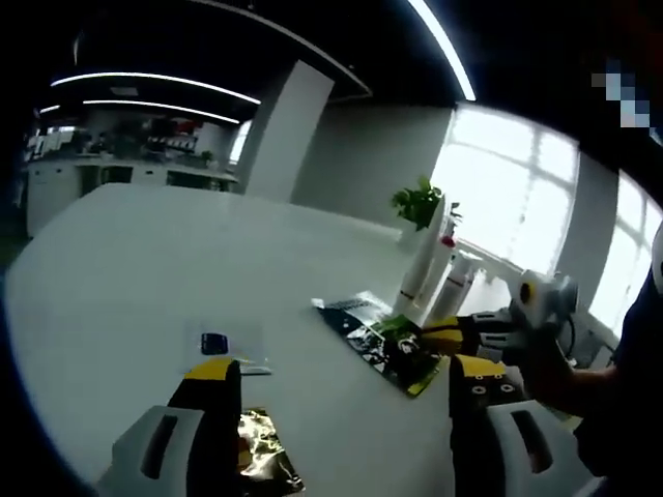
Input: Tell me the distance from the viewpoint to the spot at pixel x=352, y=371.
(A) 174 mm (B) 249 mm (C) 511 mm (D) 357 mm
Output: (A)
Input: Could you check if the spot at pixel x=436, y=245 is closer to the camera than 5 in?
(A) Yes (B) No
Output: (B)
